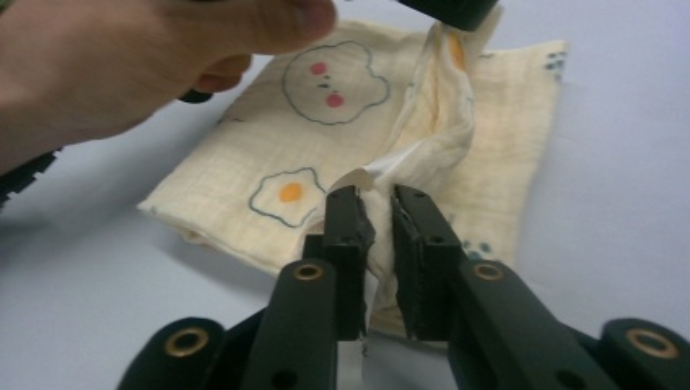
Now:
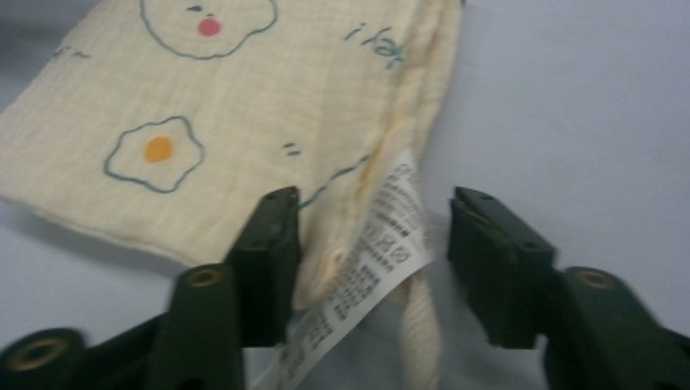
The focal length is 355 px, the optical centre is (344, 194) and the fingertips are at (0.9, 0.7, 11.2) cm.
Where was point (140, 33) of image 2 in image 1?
[282, 103]
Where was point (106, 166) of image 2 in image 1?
[251, 203]
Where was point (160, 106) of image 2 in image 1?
[294, 159]
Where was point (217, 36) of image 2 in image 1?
[340, 107]
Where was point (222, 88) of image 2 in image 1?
[342, 147]
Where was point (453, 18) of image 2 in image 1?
[549, 91]
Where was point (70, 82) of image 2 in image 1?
[229, 137]
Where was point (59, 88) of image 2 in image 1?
[221, 141]
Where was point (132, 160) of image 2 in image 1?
[270, 199]
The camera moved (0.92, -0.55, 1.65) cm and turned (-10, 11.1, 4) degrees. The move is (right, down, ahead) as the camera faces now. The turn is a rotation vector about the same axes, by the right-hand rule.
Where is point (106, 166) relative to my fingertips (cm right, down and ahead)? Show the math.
In image 1: (251, 203)
Lens distortion: small
With the camera's turn undone = (251, 203) rotated by (10, -11.1, -4) degrees = (170, 148)
Shift in x = 170 − 106 = 64 px
Pixels from centre = 170 − 344 = -174 px
Depth = (focal length × move right − pixels from centre × move ahead) / shift = (355 × 0.92 − (-174) × 1.65) / 64 = (326.6 − (-287.1)) / 64 = 613.7 / 64 = 9.6 cm
Right of the camera = (x − centre x) × depth / focal length = (106 − 344) × 9.6 / 355 = -6.4 cm
Down from the camera = (y − centre y) × depth / focal length = (166 − 194) × 9.6 / 355 = -0.8 cm
From the fingertips = (right, down, depth) − fingertips = (-6.4, -0.8, 9.6) − (0.9, 0.7, 11.2) = (-7.3, -1.5, -1.6) cm
If I closed now, would that point be between the fingertips? no
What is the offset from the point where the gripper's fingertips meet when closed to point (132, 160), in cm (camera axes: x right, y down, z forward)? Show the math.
In image 1: (270, 199)
Lens distortion: small
With the camera's turn undone = (270, 199) rotated by (10, -11.1, -4) degrees = (191, 143)
Shift in x = 191 − 132 = 59 px
Pixels from centre = 191 − 344 = -153 px
Depth = (focal length × move right − pixels from centre × move ahead) / shift = (355 × 0.92 − (-153) × 1.65) / 59 = (326.6 − (-252.45)) / 59 = 579.05 / 59 = 9.8 cm
Right of the camera = (x − centre x) × depth / focal length = (132 − 344) × 9.8 / 355 = -5.9 cm
Down from the camera = (y − centre y) × depth / focal length = (160 − 194) × 9.8 / 355 = -0.9 cm
From the fingertips = (right, down, depth) − fingertips = (-5.9, -0.9, 9.8) − (0.9, 0.7, 11.2) = (-6.8, -1.6, -1.4) cm
If I closed now, would that point be between the fingertips? no
